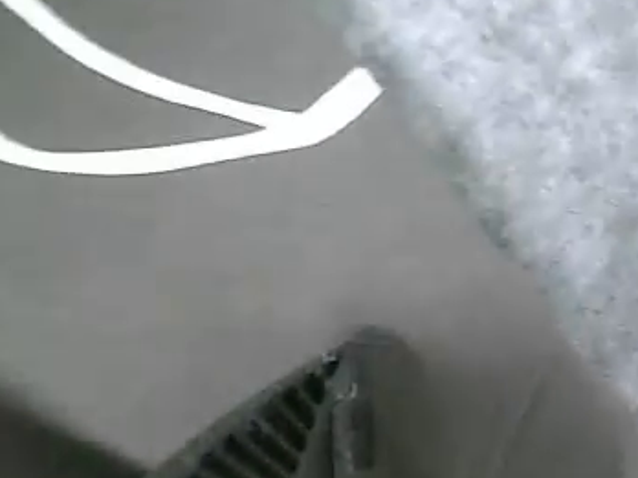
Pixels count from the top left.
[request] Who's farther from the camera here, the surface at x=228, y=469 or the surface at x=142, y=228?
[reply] The surface at x=142, y=228
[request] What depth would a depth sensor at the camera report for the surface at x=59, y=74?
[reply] 5.3 inches
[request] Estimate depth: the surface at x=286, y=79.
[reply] 5.4 inches
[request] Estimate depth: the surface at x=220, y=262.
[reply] 5.4 inches
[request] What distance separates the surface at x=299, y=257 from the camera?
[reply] 5.4 inches
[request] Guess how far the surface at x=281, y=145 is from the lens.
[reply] 5.4 inches
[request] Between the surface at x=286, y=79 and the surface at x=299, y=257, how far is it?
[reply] 1.2 inches
